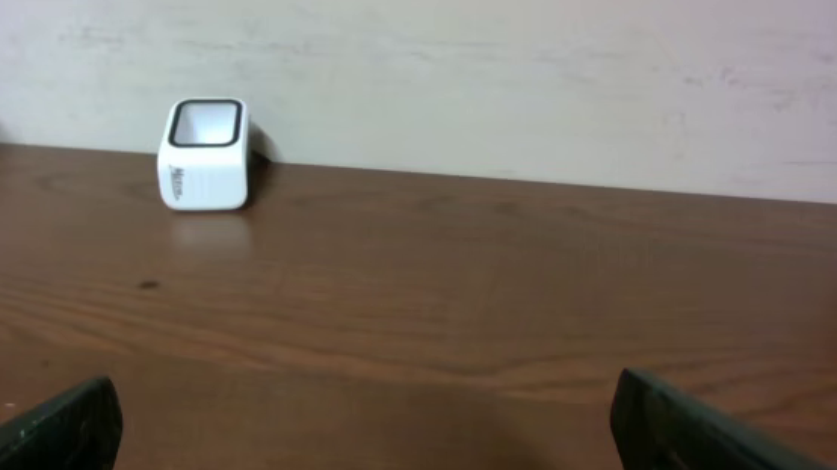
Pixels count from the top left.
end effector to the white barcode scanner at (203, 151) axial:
15.7 inches
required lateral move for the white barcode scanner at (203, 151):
left
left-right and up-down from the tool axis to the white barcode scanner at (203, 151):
left by 6.1 inches and down by 2.0 inches
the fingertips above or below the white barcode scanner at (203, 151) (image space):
below
